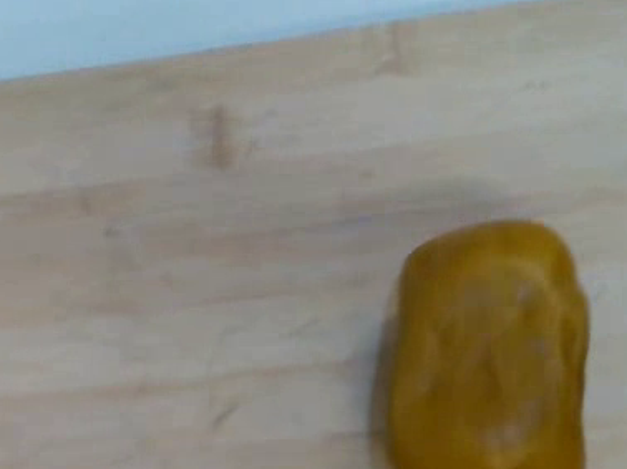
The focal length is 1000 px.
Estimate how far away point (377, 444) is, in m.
0.332
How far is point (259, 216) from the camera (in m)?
0.355
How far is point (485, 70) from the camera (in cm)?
35.4
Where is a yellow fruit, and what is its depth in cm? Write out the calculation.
Position in the image: (486, 398)
Edge pixels: (392, 379), (583, 384)
Apparent span = sqrt((583 - 392)^2 + (384 - 379)^2) = 191 px
Real span ≈ 5.5 cm
Distance = focal length * real span / apparent span = 1000 * 5.5 / 191 = 28.8 cm
